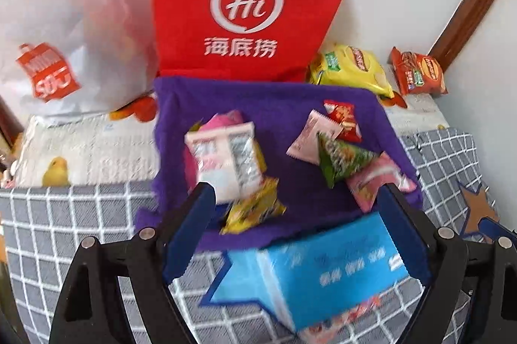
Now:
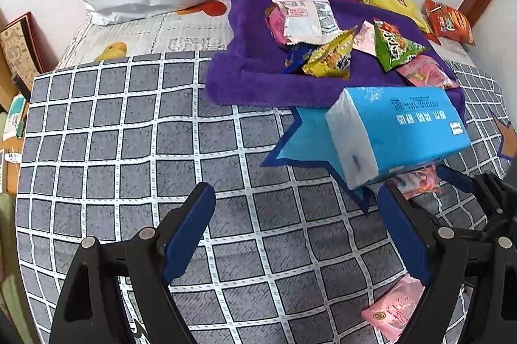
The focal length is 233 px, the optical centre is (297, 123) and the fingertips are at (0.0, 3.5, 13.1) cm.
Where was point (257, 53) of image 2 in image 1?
[181, 195]
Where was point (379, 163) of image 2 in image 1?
[296, 325]
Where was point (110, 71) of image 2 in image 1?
[57, 203]
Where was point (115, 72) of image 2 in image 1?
[61, 205]
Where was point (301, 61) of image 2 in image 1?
[221, 218]
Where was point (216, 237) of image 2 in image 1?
out of view
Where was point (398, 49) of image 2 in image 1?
[343, 163]
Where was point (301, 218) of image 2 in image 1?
out of view
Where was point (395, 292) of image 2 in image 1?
out of view
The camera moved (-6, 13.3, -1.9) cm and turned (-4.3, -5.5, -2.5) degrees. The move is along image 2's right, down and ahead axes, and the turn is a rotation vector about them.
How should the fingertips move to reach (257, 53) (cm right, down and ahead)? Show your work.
In image 1: (181, 195)
Lens distortion: too large to triangulate
Depth ≈ 24.9 cm
Right of the camera ≈ -4.4 cm
Down from the camera ≈ -7.8 cm
Offset = (right, down, depth) - fingertips = (-4.4, -7.8, 24.9) - (0.0, 3.5, 13.1) = (-4.4, -11.3, 11.8) cm
Is that point where the fingertips would close? no
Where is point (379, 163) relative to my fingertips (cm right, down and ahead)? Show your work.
In image 1: (296, 325)
Lens distortion: too large to triangulate
Depth ≈ 17.7 cm
Right of the camera ≈ 6.6 cm
Down from the camera ≈ 3.2 cm
Offset = (right, down, depth) - fingertips = (6.6, 3.2, 17.7) - (0.0, 3.5, 13.1) = (6.6, -0.3, 4.6) cm
Is that point where the fingertips would close? no
